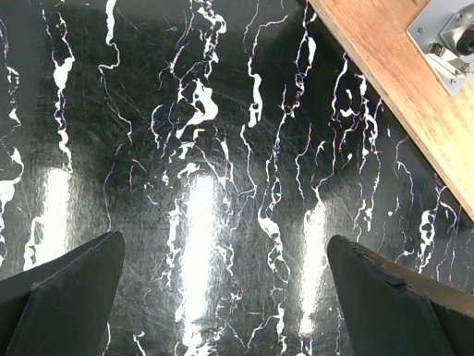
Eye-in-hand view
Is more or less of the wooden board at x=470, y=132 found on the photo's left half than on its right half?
less

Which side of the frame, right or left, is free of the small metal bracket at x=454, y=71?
left

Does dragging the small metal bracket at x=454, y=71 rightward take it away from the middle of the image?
yes

